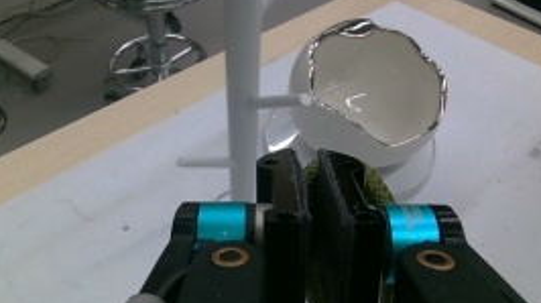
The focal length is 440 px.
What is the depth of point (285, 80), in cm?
52.0
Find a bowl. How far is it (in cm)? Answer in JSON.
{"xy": [373, 82], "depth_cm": 42.2}
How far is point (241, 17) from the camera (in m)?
0.230
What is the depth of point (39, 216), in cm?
37.1
